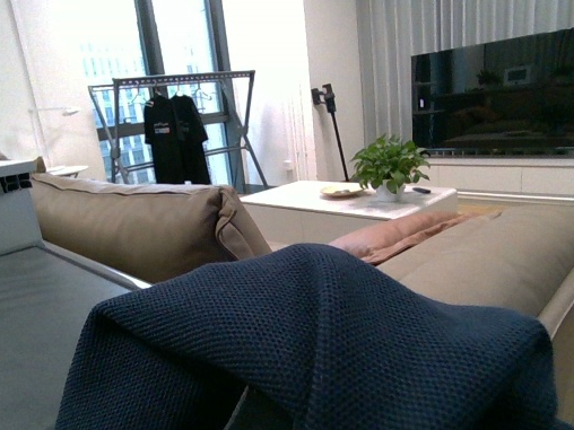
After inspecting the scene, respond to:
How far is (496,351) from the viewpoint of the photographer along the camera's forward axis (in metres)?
0.069

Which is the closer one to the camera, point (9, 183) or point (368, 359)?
point (368, 359)

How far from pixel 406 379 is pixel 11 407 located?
259 millimetres

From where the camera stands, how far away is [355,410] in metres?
0.060

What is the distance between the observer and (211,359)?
7.4 centimetres

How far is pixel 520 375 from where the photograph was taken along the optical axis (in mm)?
71

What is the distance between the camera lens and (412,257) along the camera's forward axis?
882 millimetres

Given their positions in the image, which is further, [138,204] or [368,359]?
[138,204]

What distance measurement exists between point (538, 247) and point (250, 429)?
932 mm

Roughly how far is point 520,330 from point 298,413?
0.040 m

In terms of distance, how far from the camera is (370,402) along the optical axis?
61 millimetres

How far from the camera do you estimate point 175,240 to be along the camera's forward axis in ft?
2.273

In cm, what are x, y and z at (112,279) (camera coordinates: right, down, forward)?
(-17.5, 6.5, 44.0)

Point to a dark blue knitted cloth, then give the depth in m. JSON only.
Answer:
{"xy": [349, 348], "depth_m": 0.066}

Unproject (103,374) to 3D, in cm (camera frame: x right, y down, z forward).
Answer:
(-3.5, 3.0, 8.2)

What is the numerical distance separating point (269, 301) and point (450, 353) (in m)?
0.029

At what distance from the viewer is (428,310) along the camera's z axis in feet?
0.256

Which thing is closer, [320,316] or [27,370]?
[320,316]

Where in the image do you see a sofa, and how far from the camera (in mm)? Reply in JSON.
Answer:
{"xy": [136, 222], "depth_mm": 748}
